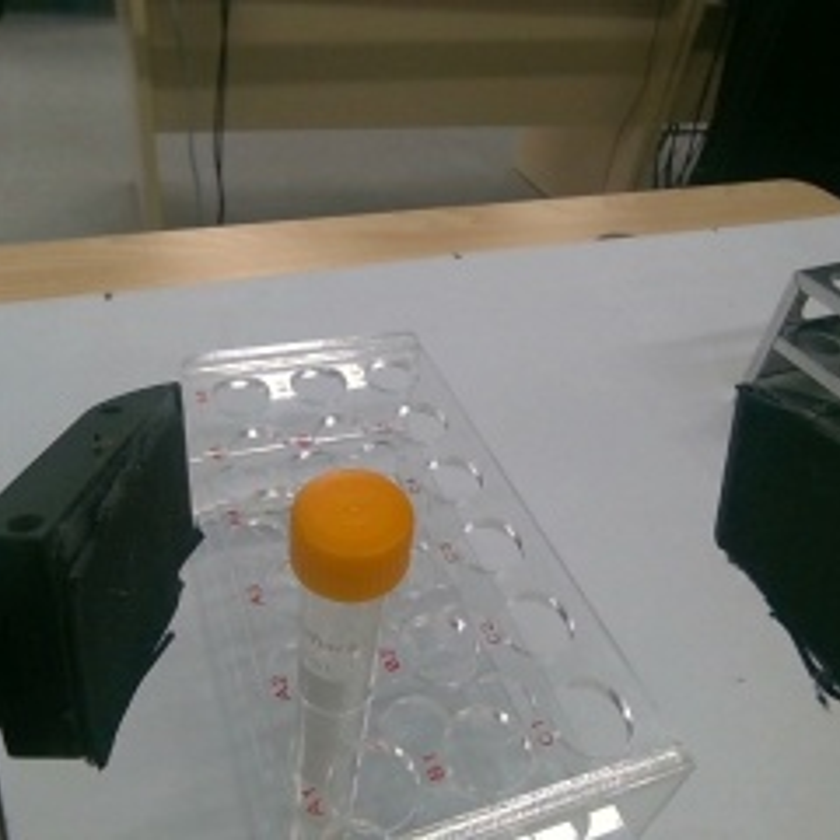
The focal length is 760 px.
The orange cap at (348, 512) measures 1.9 centimeters across.
